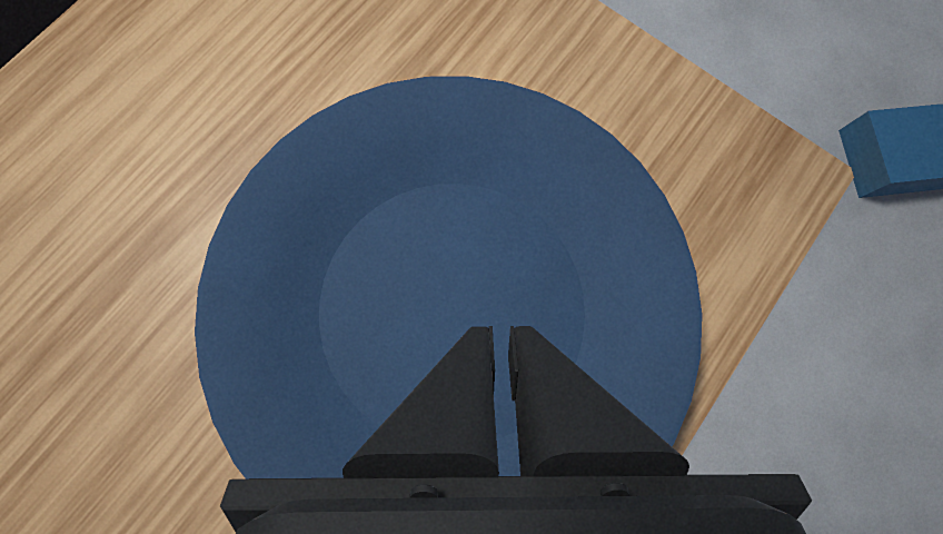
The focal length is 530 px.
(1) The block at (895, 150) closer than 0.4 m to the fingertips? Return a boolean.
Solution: True
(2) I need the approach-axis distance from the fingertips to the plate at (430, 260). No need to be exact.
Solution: 10 cm.
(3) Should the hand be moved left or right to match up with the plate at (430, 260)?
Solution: Left.
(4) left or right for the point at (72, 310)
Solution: Left.
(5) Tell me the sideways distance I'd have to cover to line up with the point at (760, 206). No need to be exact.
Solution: Right 14 cm.
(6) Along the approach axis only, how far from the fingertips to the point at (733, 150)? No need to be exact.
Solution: 15 cm.
